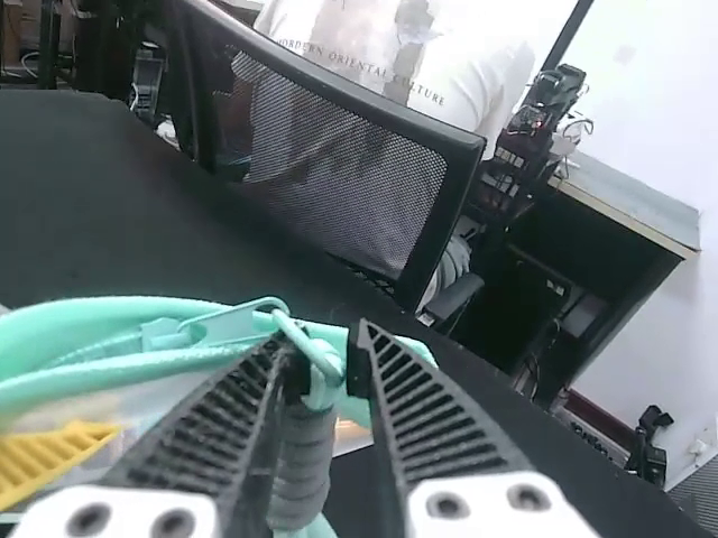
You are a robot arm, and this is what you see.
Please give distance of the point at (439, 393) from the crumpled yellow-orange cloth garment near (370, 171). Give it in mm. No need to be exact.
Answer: No crumpled yellow-orange cloth garment in this image.
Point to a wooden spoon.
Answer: No wooden spoon in view.
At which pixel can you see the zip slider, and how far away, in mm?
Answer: (169, 332), 121 mm
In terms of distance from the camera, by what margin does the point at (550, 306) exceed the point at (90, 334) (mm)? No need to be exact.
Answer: 1359
